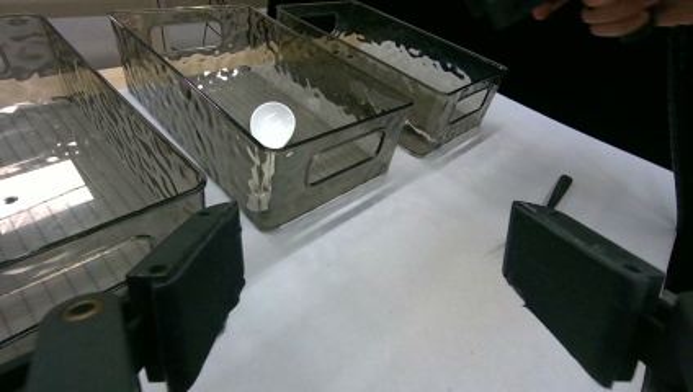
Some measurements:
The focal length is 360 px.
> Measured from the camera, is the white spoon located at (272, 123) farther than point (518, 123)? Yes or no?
no
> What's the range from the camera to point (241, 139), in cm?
23.1 centimeters
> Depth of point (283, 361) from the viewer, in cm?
19.9 centimeters
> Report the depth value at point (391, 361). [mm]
211 millimeters
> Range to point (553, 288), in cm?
7.9 centimeters
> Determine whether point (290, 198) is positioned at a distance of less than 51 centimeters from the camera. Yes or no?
yes
